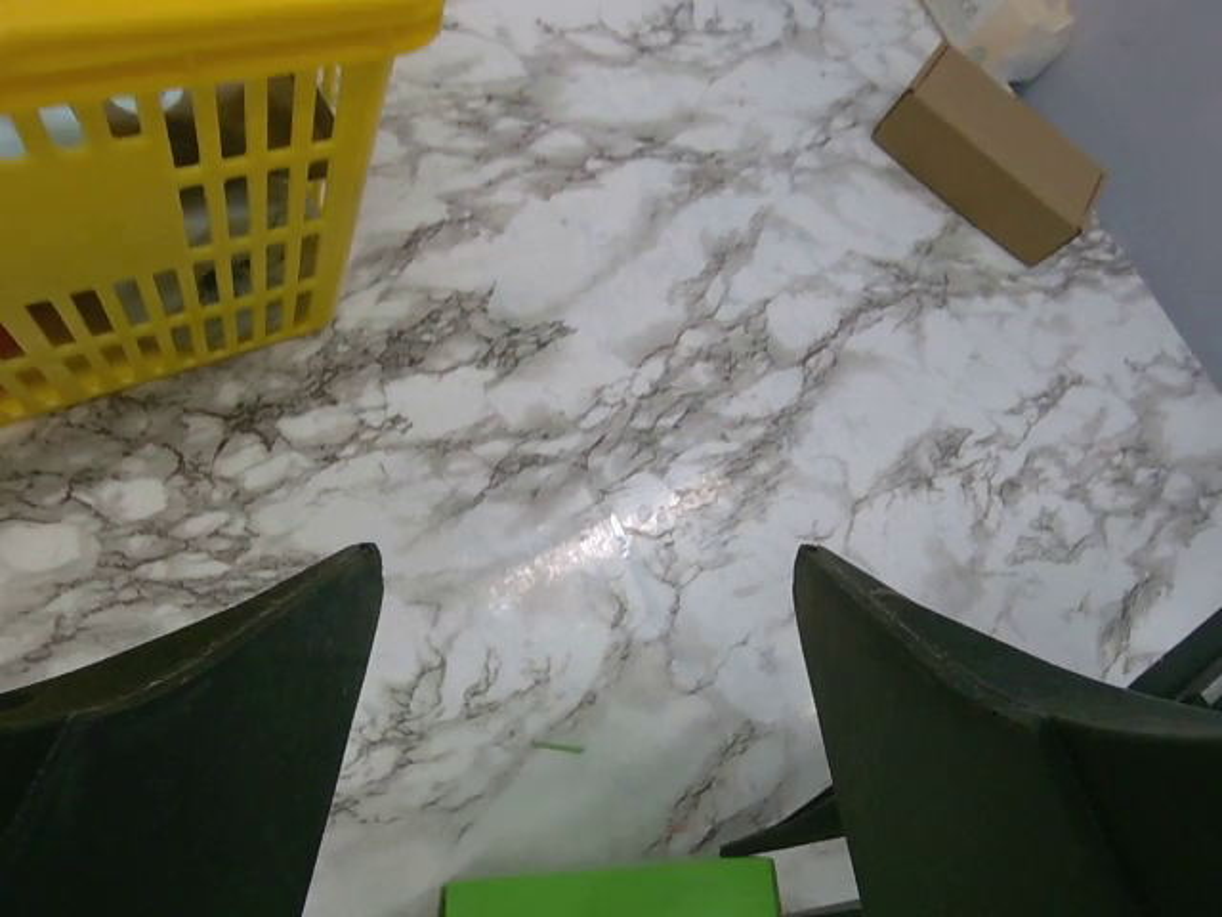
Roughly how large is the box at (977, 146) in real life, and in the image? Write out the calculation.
Real size ≈ 17.8 cm
Edges: (906, 91), (1081, 227)
Size in pixels = √((1081 - 906)² + (227 - 91)²) = 222 px
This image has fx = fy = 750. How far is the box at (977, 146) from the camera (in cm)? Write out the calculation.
Depth = focal length × real size / size in pixels = 750 × 17.8 / 222 = 60.1 cm
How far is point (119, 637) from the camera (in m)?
0.343
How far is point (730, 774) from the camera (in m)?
0.411
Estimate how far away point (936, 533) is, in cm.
51.1
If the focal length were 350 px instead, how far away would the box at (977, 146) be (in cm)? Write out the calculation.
Depth = focal length × real size / size in pixels = 350 × 17.8 / 222 = 28.1 cm
